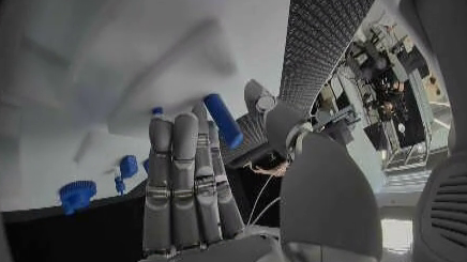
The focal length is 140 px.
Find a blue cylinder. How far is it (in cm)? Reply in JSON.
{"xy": [230, 133], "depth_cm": 11.7}
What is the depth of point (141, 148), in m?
0.144
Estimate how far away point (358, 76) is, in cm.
173.7
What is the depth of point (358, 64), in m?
1.688
